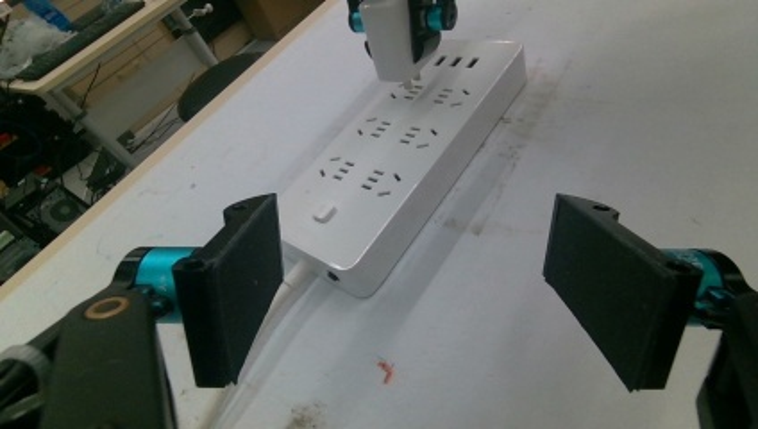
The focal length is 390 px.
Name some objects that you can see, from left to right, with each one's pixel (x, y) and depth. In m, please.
1. black keyboard: [42, 65]; 1.116 m
2. black stool: [215, 79]; 1.180 m
3. white power strip: [353, 213]; 0.225 m

